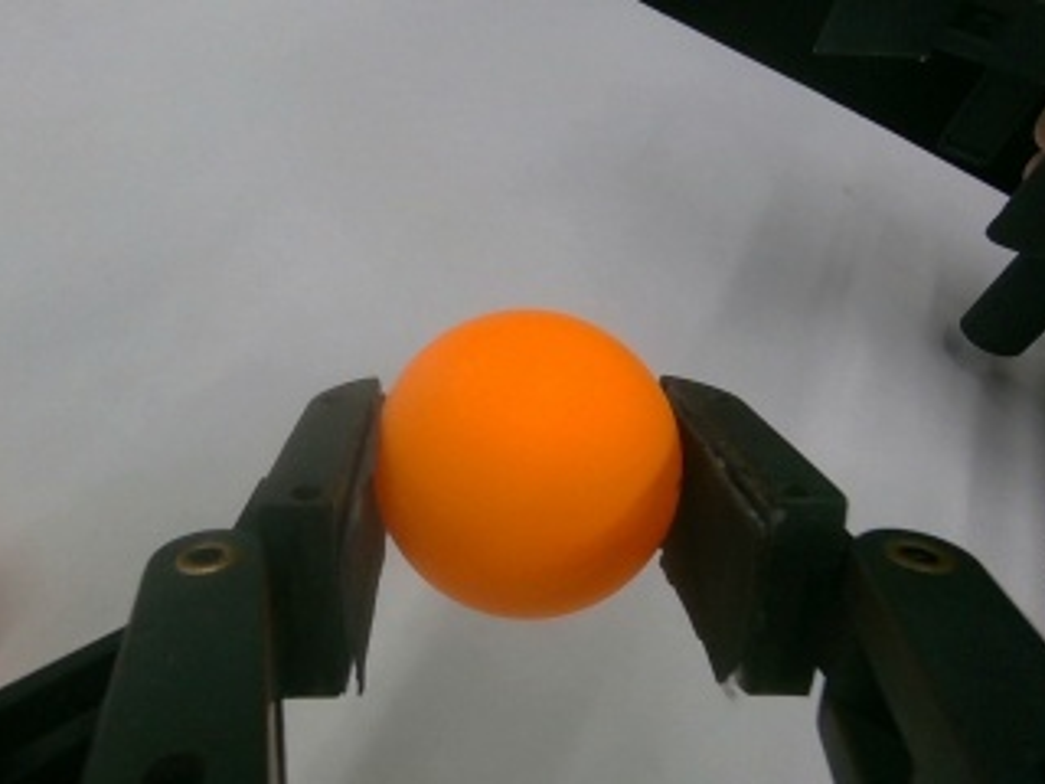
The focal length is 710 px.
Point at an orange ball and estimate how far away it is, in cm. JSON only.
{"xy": [530, 442], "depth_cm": 6.8}
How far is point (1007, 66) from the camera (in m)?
0.217
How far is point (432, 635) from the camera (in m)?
0.170
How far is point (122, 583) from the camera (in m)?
0.159
